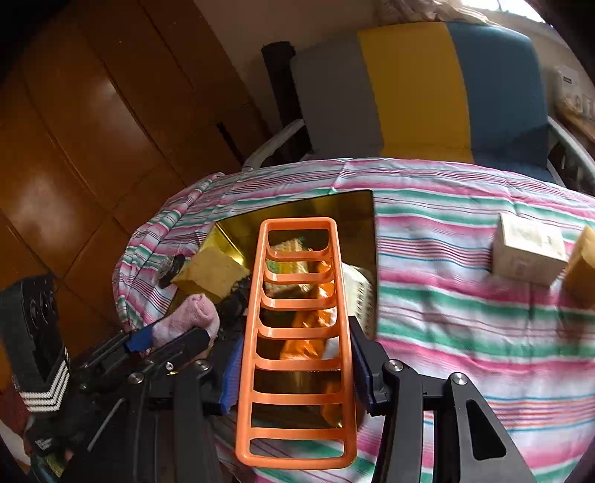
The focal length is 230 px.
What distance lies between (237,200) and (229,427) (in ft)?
1.556

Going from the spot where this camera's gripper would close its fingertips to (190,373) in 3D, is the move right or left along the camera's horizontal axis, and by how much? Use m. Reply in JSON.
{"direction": "left", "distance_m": 0.040}

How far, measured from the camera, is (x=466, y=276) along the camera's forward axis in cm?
20.5

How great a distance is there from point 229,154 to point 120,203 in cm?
70.2

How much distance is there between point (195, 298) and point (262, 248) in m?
0.068

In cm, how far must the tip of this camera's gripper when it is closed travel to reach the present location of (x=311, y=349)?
5.7

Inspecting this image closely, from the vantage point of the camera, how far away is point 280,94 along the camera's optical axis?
96.4 centimetres

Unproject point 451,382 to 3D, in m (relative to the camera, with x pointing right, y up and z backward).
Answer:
(0.057, -0.045, -0.061)

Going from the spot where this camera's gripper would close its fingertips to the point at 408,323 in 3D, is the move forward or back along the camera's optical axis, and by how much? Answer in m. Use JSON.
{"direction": "forward", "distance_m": 0.075}

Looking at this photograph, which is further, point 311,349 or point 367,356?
point 311,349

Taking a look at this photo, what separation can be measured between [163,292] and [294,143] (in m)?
1.037

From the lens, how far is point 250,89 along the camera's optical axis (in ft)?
3.935

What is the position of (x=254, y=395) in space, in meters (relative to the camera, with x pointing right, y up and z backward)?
(-0.019, -0.060, -0.088)

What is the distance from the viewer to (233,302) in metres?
0.270

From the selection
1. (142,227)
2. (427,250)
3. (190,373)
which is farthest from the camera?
(142,227)

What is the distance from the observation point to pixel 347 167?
434 millimetres

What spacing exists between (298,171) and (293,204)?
209 millimetres

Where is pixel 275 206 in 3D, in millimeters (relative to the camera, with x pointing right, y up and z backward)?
(-33, 83, -336)

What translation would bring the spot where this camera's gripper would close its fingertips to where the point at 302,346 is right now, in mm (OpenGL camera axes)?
(3, -31, -44)

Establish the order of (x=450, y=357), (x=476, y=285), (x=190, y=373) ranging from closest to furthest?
(x=190, y=373)
(x=450, y=357)
(x=476, y=285)

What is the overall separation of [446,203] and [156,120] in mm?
1215

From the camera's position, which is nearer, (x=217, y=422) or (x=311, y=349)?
(x=311, y=349)

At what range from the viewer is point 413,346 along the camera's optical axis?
18.3 cm

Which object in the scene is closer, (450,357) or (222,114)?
(450,357)

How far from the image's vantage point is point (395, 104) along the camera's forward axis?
0.675 metres

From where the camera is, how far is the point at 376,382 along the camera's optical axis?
71mm

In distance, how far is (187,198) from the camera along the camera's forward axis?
0.678m
